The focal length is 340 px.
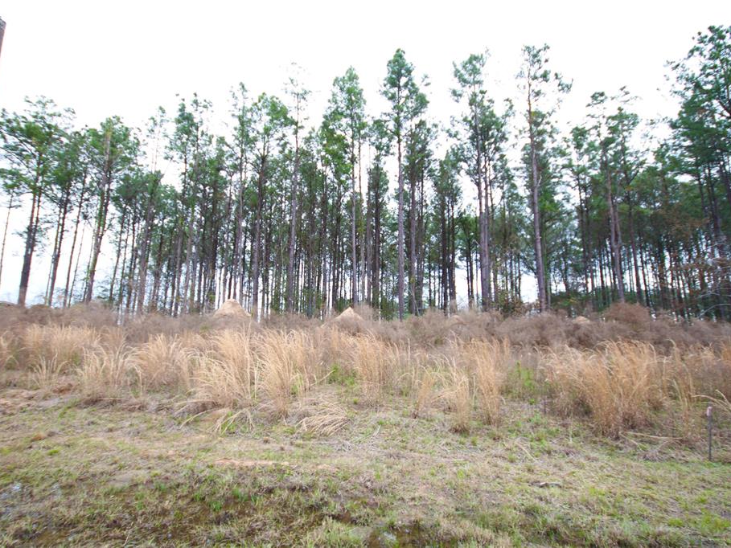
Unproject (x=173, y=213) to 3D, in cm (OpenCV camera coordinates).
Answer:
(-1691, -534, 2878)

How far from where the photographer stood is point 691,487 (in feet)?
8.51

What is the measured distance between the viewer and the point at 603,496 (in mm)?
2384

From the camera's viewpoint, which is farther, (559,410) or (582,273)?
(582,273)

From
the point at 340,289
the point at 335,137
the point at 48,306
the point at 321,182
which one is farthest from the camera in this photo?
the point at 340,289

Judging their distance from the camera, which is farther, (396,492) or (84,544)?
(396,492)

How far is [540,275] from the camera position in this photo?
18711mm

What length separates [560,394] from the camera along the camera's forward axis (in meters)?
4.44

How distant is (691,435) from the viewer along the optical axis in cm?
348

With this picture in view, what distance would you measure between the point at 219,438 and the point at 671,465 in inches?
161

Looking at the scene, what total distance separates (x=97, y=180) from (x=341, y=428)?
27195 mm

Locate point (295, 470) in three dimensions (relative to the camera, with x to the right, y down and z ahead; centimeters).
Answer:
(-55, 153, 260)

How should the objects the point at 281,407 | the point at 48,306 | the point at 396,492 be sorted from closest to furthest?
the point at 396,492, the point at 281,407, the point at 48,306

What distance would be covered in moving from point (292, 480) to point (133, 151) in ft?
84.1

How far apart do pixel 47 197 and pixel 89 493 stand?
27.3m

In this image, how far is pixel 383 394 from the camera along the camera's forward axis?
189 inches

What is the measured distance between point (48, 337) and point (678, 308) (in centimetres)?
2628

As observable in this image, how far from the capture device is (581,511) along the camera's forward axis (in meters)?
2.21

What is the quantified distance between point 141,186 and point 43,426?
989 inches

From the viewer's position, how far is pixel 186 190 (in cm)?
2441

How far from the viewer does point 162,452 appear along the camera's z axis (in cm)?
283

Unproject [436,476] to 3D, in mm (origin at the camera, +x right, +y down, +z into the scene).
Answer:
(534, 1549, 2583)

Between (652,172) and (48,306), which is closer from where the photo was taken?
(48,306)
